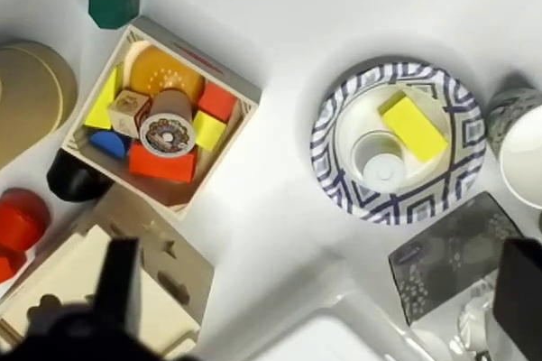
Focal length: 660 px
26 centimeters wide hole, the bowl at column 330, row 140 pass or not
Yes.
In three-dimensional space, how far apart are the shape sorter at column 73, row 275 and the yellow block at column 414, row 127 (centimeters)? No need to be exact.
About 32 centimeters.
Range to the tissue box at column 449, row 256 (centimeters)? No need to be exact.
Approximately 59 centimeters.
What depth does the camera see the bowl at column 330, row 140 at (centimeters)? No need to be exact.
The bowl at column 330, row 140 sits about 61 centimeters away.
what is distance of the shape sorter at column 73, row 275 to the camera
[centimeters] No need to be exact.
I'd say 54 centimeters.
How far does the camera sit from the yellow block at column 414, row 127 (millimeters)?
I'd say 580 millimeters.
